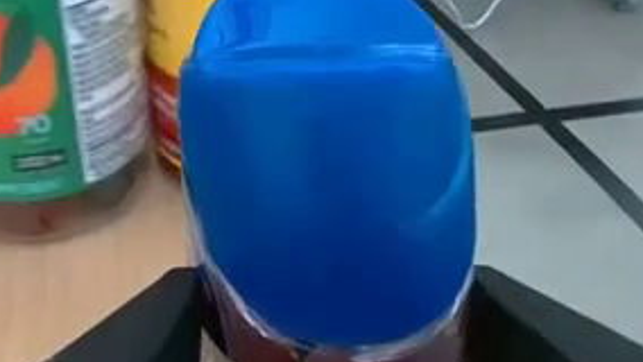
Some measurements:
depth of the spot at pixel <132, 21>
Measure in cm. 17.9 centimetres
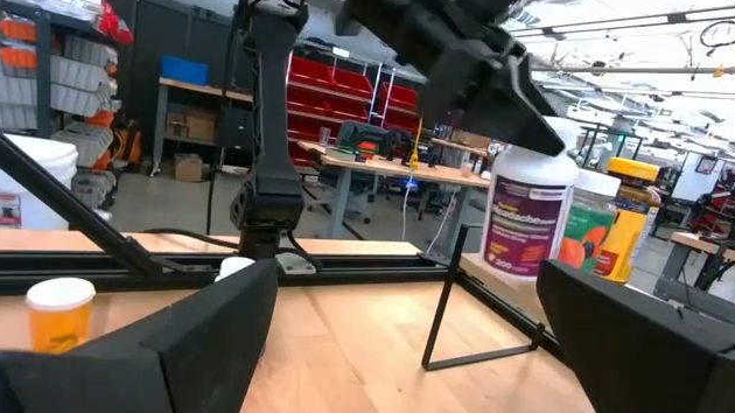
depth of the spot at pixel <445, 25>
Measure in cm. 29.7 centimetres
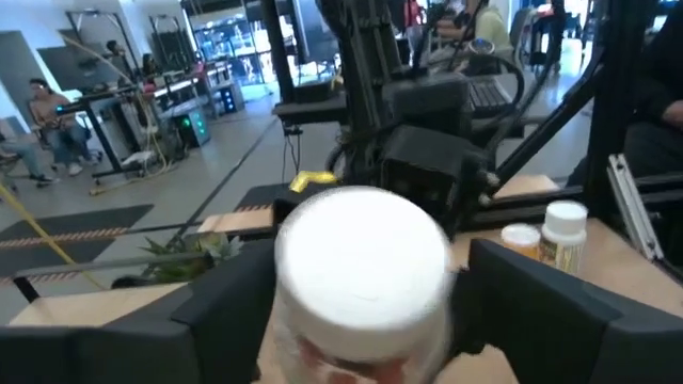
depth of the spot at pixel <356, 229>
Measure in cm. 10.7 centimetres
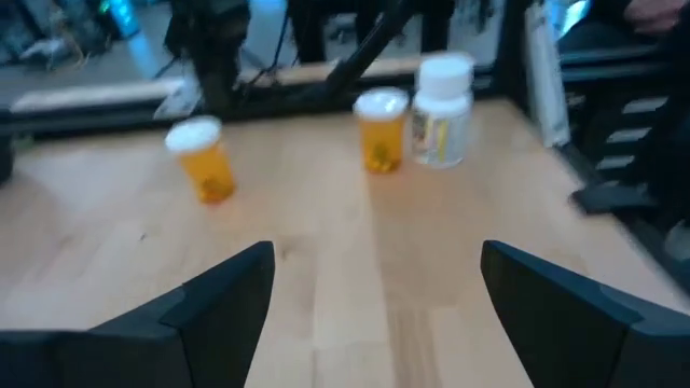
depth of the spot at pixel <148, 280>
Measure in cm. 26.2 centimetres
